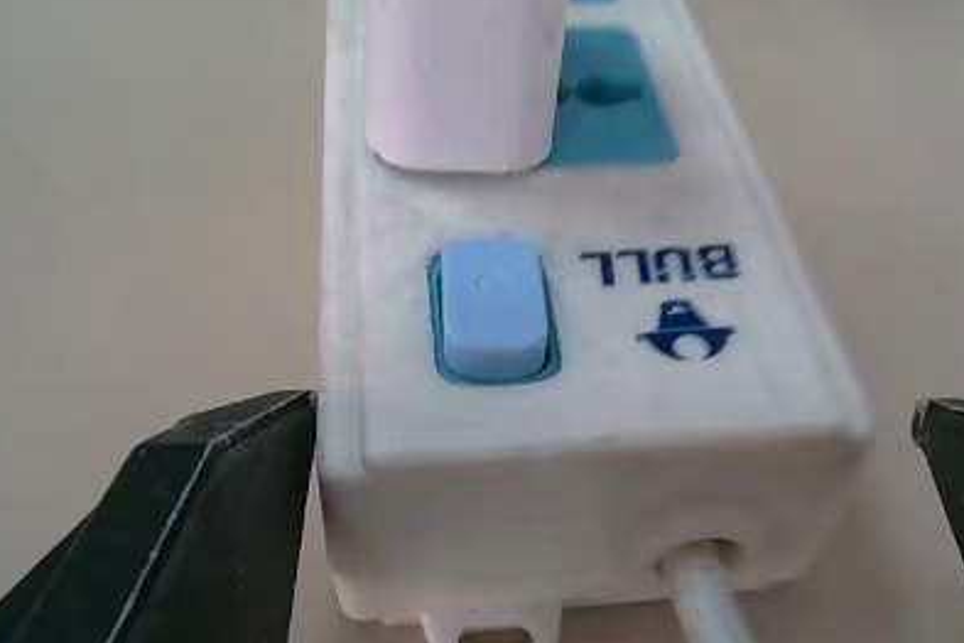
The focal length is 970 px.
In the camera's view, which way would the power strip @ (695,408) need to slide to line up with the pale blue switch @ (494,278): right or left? Left.
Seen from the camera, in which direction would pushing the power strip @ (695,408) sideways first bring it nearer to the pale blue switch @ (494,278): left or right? Left.
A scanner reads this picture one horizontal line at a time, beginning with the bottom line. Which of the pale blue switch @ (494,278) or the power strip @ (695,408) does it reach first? The power strip.
